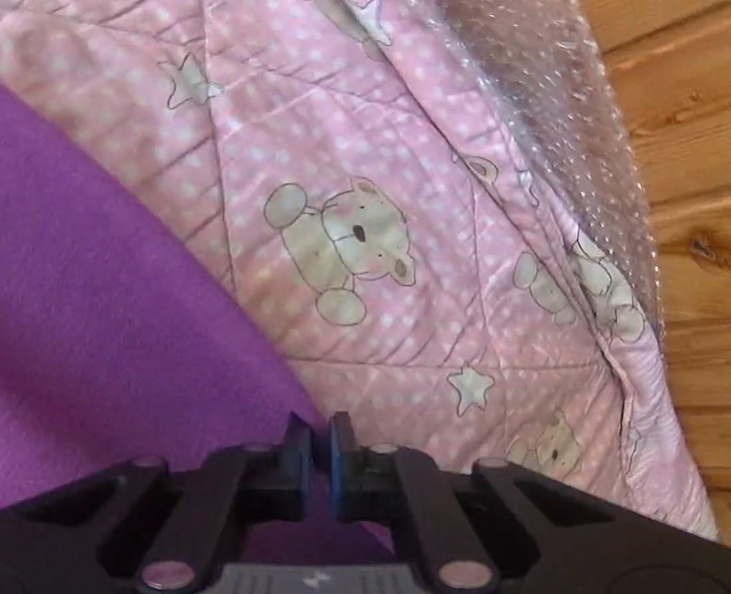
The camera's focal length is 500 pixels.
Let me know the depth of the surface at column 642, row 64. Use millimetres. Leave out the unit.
183
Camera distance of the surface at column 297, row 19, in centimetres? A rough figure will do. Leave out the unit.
18
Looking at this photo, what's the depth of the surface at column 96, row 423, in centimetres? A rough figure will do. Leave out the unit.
12
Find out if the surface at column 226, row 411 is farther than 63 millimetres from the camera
Yes
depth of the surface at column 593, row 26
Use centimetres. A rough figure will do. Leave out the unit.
18
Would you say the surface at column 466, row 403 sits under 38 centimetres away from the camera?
Yes
